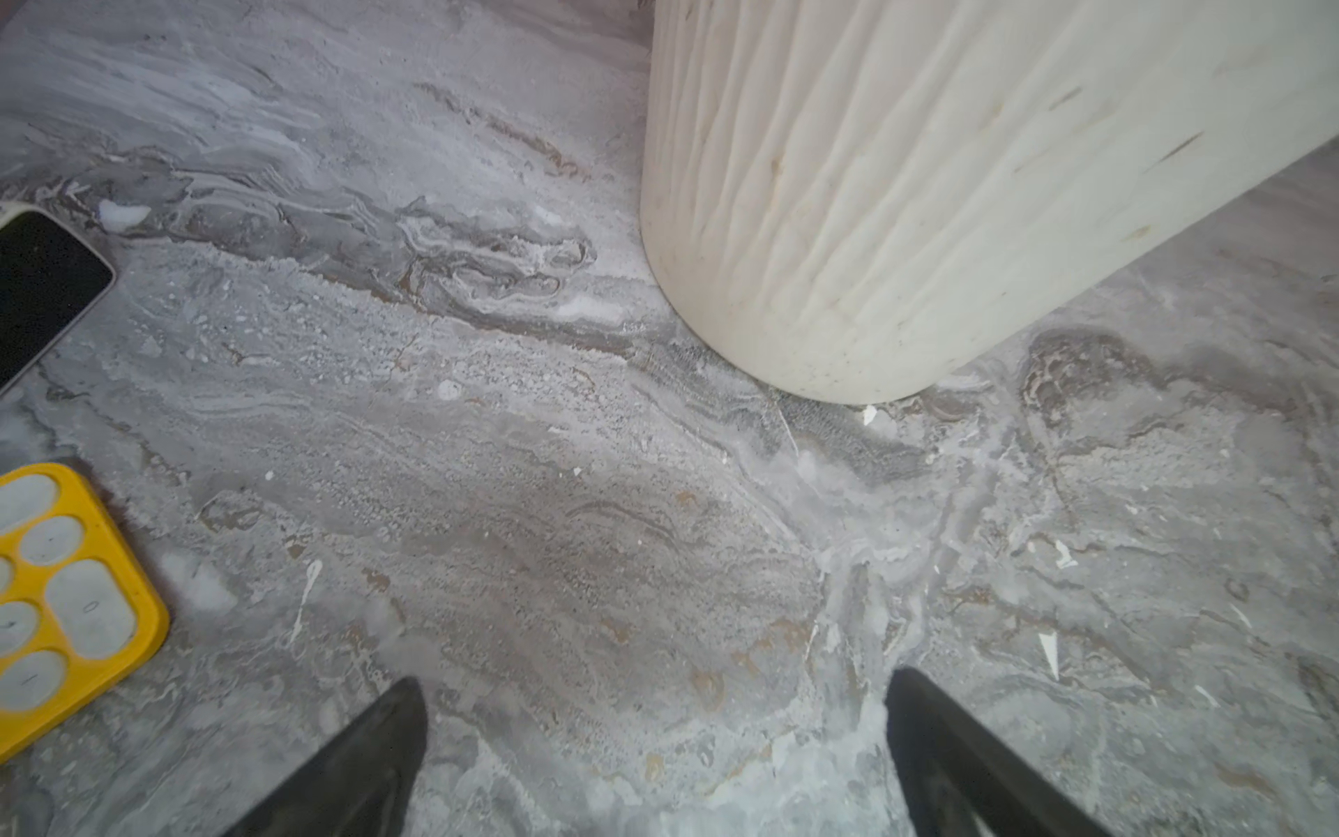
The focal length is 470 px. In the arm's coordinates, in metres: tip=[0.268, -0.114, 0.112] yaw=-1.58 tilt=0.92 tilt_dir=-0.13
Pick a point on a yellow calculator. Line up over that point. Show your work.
Yellow calculator: at (100, 605)
Where the gripper would land: (609, 687)
Offset right in the picture ~ -0.177 m
Offset up in the picture ~ 0.025 m
Picture right, in the arm's axes = (cos(yaw), sin(yaw)) = (cos(-1.58), sin(-1.58)) = (-0.009, -1.000)
Picture up, in the arm's axes = (-sin(yaw), cos(yaw)) = (1.000, -0.009)
Move = offset right * picture right + offset up * picture up = -0.177 * (-0.009, -1.000) + 0.025 * (1.000, -0.009) = (0.027, 0.177) m
Target = tip + move = (0.268, -0.114) + (0.027, 0.177) = (0.295, 0.063) m
Length of the move = sqrt(0.027**2 + 0.177**2) = 0.179 m
Lined up to begin with (within 0.02 m)? 0.179 >= 0.02, so no
